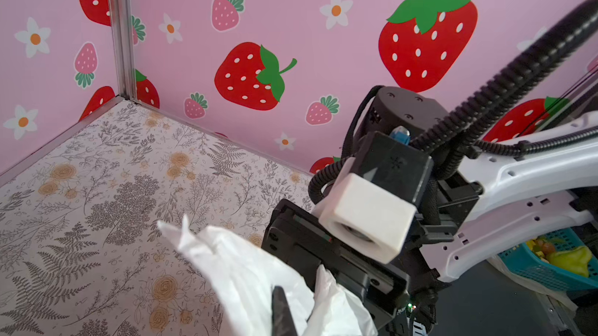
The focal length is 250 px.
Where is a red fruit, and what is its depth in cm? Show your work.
Position in the image: (425, 35)
Endpoints: (392, 14), (460, 53)
Apparent size = √((460 − 392)² + (53 − 14)²) = 78 px
Physical size ≈ 15.8 cm
Depth = focal length × physical size / apparent size = 250 × 15.8 / 78 = 50.6 cm
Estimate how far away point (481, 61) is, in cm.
50.1
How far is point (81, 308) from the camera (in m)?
0.36
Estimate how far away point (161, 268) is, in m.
0.42
